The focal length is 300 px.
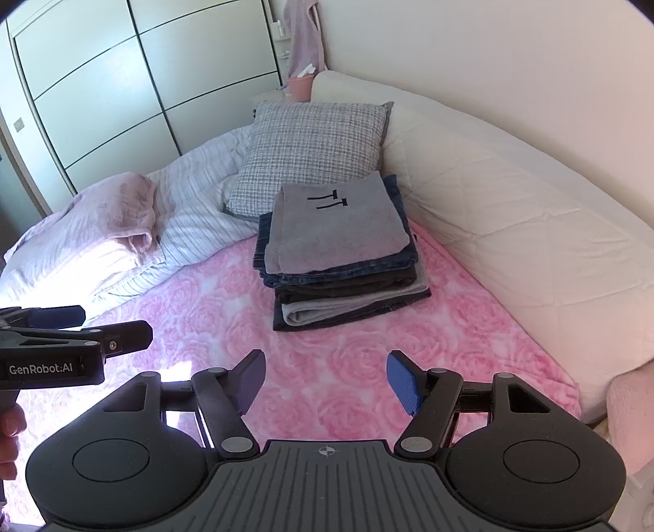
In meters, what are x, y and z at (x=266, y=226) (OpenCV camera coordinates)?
(-0.119, -0.116, 0.609)

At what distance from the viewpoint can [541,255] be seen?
430 mm

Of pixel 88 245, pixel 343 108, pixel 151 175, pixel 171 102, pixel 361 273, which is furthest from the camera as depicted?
pixel 171 102

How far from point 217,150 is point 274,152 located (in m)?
0.397

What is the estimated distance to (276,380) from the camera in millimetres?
535

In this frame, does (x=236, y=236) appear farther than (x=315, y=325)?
Yes

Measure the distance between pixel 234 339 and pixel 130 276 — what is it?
416 millimetres

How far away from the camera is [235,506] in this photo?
0.039 metres

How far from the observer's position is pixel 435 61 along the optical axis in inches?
26.69

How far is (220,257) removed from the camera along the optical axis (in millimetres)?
807

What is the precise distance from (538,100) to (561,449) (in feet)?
2.387

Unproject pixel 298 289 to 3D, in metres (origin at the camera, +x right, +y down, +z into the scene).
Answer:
(-0.048, 0.011, 0.566)

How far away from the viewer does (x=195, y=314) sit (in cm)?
68.7

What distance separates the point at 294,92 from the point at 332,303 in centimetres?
123.3

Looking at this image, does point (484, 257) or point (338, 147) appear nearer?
point (484, 257)

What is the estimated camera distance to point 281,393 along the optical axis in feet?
1.695

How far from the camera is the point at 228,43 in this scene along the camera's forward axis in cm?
147.8

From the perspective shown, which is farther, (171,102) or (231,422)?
(171,102)

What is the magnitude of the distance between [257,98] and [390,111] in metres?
1.258

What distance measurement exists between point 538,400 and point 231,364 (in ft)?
1.912

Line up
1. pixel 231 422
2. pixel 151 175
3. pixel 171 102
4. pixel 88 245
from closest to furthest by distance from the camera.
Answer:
1. pixel 231 422
2. pixel 88 245
3. pixel 151 175
4. pixel 171 102

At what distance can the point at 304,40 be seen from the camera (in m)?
1.206

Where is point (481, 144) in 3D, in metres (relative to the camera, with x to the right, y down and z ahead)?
(0.335, -0.296, 0.542)
